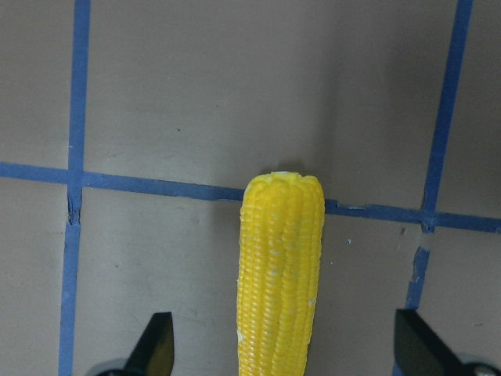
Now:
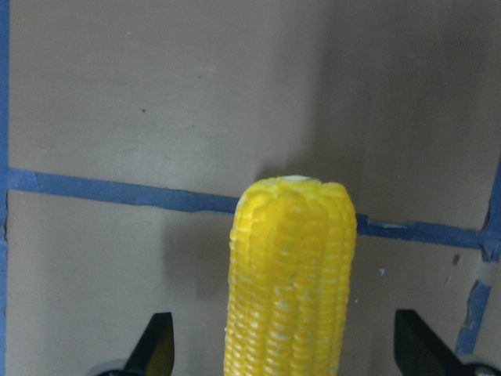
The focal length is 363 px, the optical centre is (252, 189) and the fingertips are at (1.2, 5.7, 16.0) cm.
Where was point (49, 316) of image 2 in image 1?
[109, 279]
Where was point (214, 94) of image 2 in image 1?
[227, 117]
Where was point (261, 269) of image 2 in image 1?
[261, 230]
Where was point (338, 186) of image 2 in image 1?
[312, 178]
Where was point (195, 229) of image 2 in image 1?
[215, 213]
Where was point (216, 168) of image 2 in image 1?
[229, 169]
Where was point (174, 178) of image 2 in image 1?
[200, 176]
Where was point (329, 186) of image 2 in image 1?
[306, 177]
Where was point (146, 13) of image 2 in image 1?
[181, 64]
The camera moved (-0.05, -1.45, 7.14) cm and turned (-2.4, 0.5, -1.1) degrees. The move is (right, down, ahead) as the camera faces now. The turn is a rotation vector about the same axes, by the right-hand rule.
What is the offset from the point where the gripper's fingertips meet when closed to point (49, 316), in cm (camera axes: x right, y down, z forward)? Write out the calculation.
Match in image 1: (109, 279)
Lens distortion: small
Corrected for the turn = (109, 279) rotated by (2.4, -0.5, 1.1) degrees = (105, 261)
Disparity in x = 105 - 49 = 56 px
Pixels from centre = 105 - 252 = -147 px
Depth = (focal length * move right - pixels from centre * move ahead) / disparity = (363 * (-0.05) - (-147) * 7.14) / 56 = (-18.15 - (-1049.58)) / 56 = 1031.43 / 56 = 18.4 cm
Right of the camera = (x - centre x) * depth / focal length = (49 - 252) * 18.4 / 363 = -10.3 cm
Down from the camera = (y - centre y) * depth / focal length = (316 - 189) * 18.4 / 363 = 6.4 cm
Offset = (right, down, depth) - fingertips = (-10.3, 6.4, 18.4) - (1.2, 5.7, 16.0) = (-11.5, 0.7, 2.4) cm
If I closed now, would that point be between the fingertips? no
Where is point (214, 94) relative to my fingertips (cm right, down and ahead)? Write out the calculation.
Match in image 1: (227, 117)
Lens distortion: small
Corrected for the turn = (227, 117) rotated by (2.4, -0.5, 1.1) degrees = (225, 101)
Disparity in x = 225 - 214 = 11 px
Pixels from centre = 225 - 252 = -27 px
Depth = (focal length * move right - pixels from centre * move ahead) / disparity = (363 * (-0.05) - (-27) * 7.14) / 11 = (-18.15 - (-192.78)) / 11 = 174.63 / 11 = 15.9 cm
Right of the camera = (x - centre x) * depth / focal length = (214 - 252) * 15.9 / 363 = -1.7 cm
Down from the camera = (y - centre y) * depth / focal length = (94 - 189) * 15.9 / 363 = -4.2 cm
Offset = (right, down, depth) - fingertips = (-1.7, -4.2, 15.9) - (1.2, 5.7, 16.0) = (-2.9, -9.9, -0.1) cm
If I closed now, would that point be between the fingertips? no
